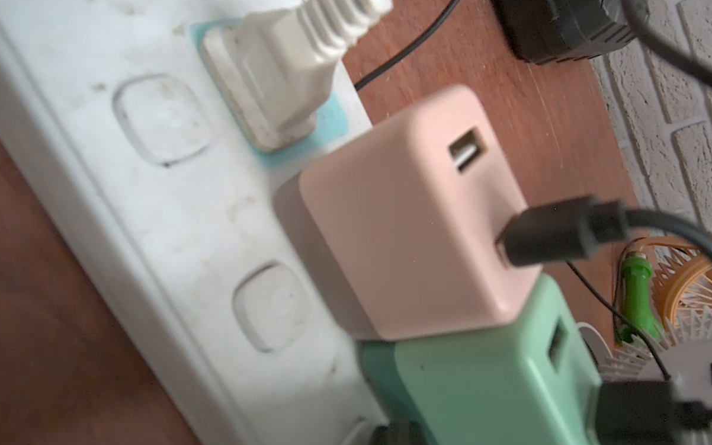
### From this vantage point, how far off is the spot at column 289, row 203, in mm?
Roughly 92 mm.

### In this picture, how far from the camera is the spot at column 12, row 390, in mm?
I'd estimate 80 mm.

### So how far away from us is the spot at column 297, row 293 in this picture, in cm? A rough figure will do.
Around 9 cm.

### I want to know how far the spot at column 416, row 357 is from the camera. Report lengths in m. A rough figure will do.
I'd say 0.09 m.

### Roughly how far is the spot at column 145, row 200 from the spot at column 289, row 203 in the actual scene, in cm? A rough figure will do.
I get 3 cm.

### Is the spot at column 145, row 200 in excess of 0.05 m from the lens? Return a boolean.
True

